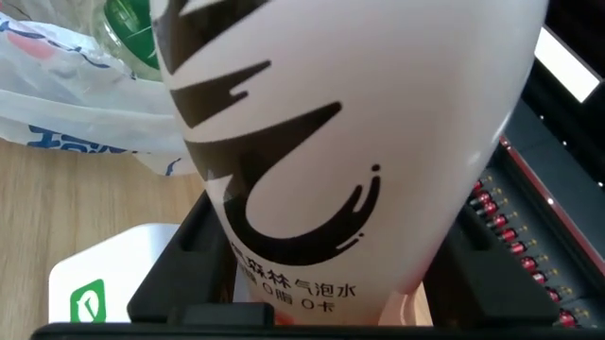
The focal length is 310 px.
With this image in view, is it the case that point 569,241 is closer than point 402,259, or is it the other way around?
point 402,259

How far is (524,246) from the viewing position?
5.995ft

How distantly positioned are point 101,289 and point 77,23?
0.723ft

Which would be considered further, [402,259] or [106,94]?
[106,94]

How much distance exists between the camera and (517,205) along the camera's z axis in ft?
6.403

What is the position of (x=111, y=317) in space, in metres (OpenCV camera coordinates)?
(-0.076, 0.059, 0.124)

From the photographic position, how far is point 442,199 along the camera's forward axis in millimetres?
64

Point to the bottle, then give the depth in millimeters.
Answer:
[331,142], 54 millimeters

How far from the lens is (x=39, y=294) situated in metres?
0.135

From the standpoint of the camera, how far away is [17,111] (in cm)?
13.6

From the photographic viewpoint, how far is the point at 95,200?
0.588 feet

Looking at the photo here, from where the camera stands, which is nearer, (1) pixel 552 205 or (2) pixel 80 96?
(2) pixel 80 96

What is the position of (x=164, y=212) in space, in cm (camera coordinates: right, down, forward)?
(-9.7, 3.0, 22.0)

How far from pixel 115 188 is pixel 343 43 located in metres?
0.196

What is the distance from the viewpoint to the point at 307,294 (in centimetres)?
7.7

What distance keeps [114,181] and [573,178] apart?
2515mm

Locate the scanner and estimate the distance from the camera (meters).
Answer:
[104, 283], 0.129 meters

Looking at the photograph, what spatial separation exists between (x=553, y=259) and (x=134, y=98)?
2.296 meters

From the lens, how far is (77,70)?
134 mm
